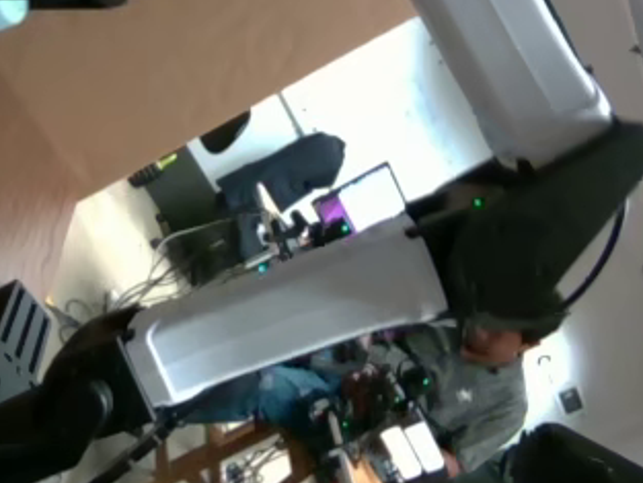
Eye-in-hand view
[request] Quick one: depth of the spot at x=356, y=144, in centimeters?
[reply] approx. 429.2cm
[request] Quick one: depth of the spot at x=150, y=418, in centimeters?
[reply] approx. 42.3cm
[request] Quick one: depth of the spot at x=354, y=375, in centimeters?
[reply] approx. 186.2cm
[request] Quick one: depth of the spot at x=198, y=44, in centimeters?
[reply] approx. 88.0cm
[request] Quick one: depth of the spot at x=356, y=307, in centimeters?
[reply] approx. 42.3cm
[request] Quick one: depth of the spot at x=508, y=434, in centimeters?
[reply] approx. 210.8cm
